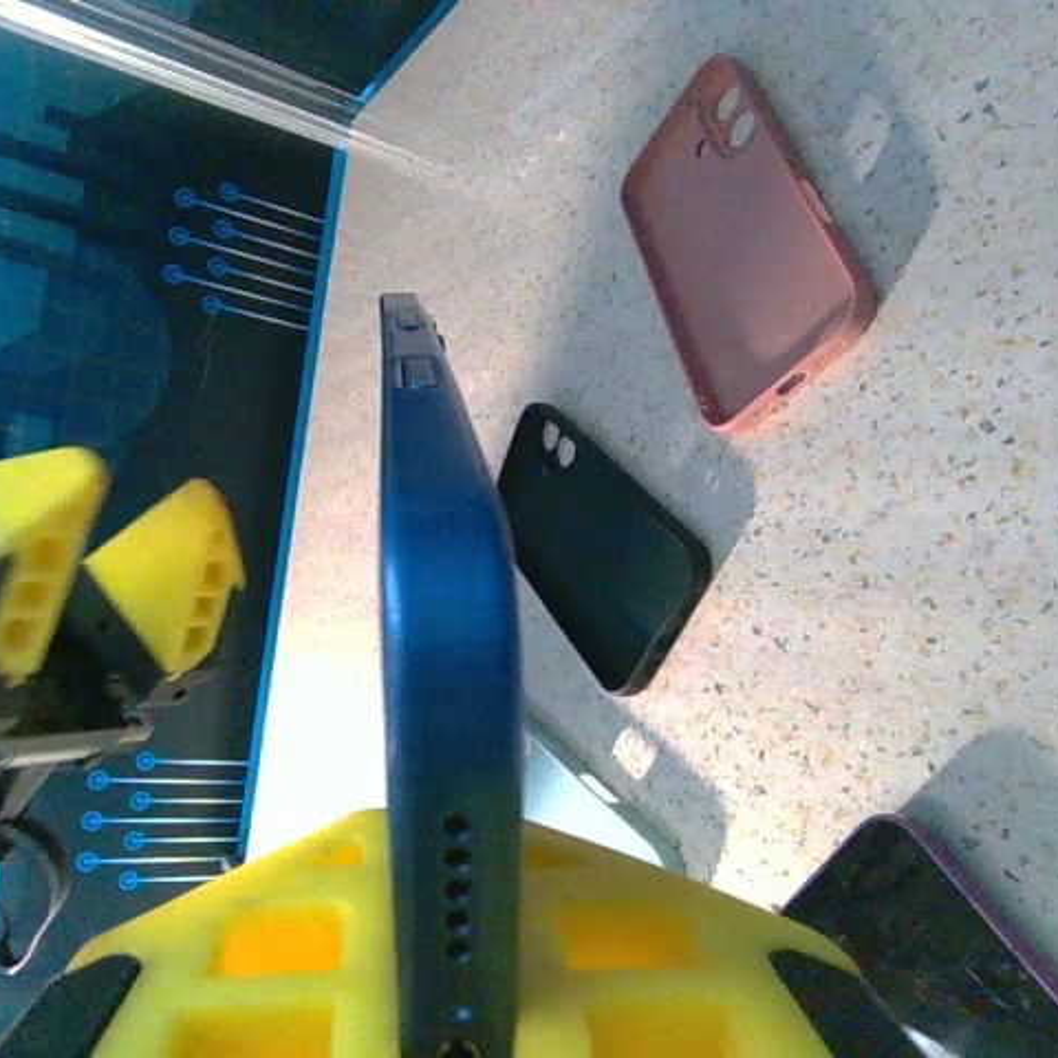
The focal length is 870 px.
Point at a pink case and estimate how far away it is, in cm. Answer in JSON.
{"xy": [748, 241], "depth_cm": 32.7}
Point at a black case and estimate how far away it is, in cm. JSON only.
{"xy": [609, 549], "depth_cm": 37.3}
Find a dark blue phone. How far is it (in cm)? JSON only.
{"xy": [446, 664], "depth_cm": 4.9}
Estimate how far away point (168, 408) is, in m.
0.809
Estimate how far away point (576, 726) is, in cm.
38.2
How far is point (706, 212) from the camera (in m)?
0.351
